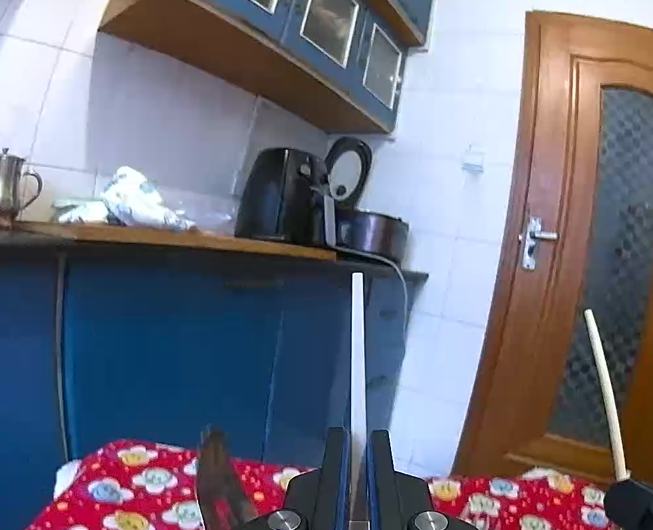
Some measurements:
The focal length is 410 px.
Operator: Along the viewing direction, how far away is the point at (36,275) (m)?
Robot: 0.416
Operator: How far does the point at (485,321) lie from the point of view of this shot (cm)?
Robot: 136.2
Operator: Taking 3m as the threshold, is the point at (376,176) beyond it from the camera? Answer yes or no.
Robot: no
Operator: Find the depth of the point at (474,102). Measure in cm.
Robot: 143.0
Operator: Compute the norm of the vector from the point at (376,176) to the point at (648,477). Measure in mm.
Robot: 1559
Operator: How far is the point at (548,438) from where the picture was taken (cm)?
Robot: 117.3
